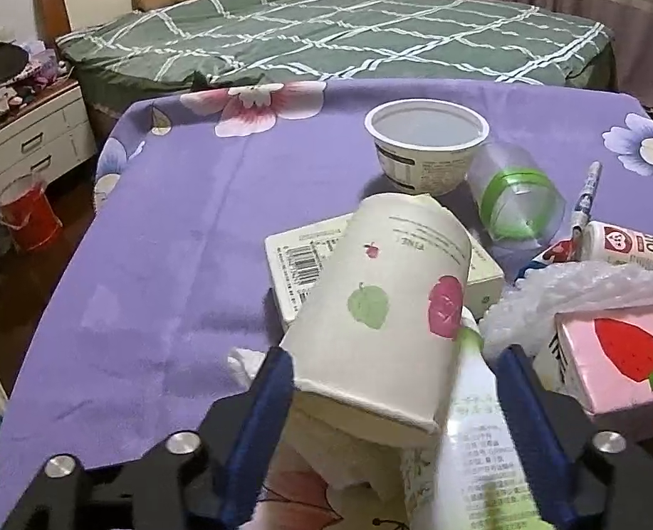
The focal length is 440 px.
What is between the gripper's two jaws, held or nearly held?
A white paper cup

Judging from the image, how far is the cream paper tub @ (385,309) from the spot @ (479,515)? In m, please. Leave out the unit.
0.075

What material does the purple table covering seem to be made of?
Fabric

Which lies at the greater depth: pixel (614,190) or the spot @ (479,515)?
pixel (614,190)

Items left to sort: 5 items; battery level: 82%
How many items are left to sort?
There are 5 items left to sort.

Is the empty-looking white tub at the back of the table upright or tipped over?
Upright

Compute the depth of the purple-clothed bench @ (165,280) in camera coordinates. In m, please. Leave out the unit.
0.282

